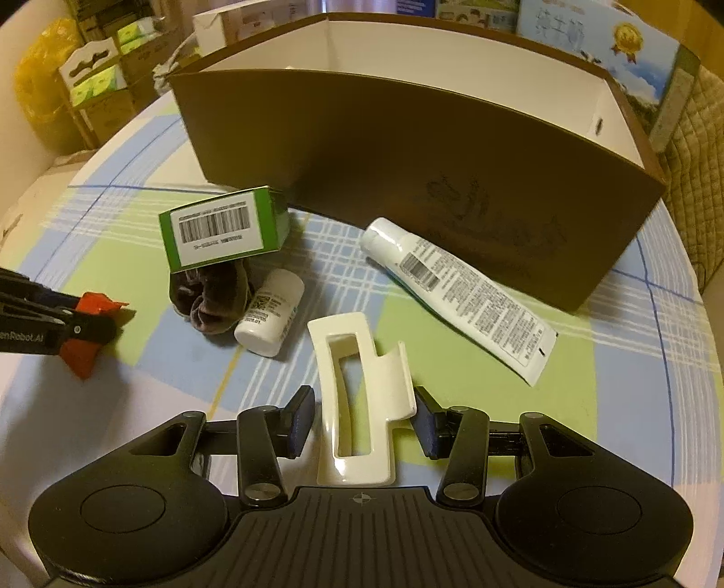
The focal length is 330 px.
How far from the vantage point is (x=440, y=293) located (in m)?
0.20

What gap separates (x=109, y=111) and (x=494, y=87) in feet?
4.07

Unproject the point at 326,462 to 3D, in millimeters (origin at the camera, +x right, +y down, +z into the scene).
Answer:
(-14, 59, 123)

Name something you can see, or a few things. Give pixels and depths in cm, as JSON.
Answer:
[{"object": "green carton", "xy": [226, 230], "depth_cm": 14.1}, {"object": "small white bottle", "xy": [269, 319], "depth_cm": 17.8}, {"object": "large brown cardboard box", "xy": [407, 144], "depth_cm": 16.7}, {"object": "dark purple scrunchie", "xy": [210, 294], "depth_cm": 17.5}, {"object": "white tube", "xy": [461, 294], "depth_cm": 20.1}]

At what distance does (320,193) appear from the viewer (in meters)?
0.23

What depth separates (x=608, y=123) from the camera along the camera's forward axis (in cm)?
20.8

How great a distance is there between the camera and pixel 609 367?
0.594ft

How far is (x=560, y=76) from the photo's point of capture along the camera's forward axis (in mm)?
245

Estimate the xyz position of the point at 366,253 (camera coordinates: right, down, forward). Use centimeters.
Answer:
(0.3, -4.2, 23.5)

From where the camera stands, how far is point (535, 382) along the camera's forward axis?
17.9cm

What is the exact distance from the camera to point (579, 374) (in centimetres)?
18.0

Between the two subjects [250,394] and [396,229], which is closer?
[250,394]

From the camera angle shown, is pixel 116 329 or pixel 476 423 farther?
pixel 116 329

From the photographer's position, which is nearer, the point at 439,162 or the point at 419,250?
the point at 439,162

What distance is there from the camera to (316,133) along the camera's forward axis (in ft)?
0.61

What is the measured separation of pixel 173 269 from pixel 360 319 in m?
0.09

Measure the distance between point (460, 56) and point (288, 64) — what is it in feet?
0.64

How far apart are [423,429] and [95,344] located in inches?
8.78
